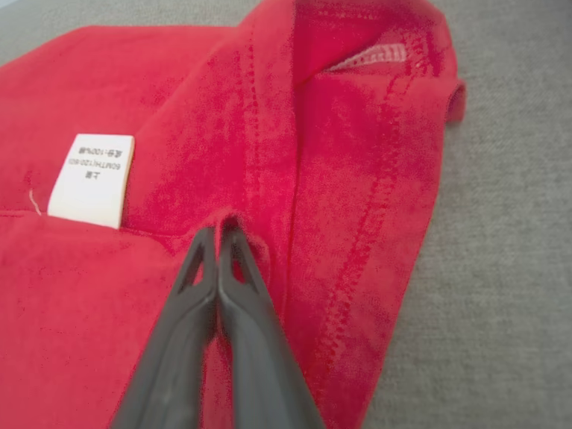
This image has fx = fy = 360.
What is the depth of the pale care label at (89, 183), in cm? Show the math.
True size ≈ 3.4 cm
Edge pixels: (82, 222), (99, 135)
Size in the image = sqrt((99 - 82)^2 + (222 - 135)^2) = 89 px
Distance = focal length * true size / size in the image = 360 * 3.4 / 89 = 13.8 cm
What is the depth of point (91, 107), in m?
0.150
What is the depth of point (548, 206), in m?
0.095
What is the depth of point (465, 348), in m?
0.089
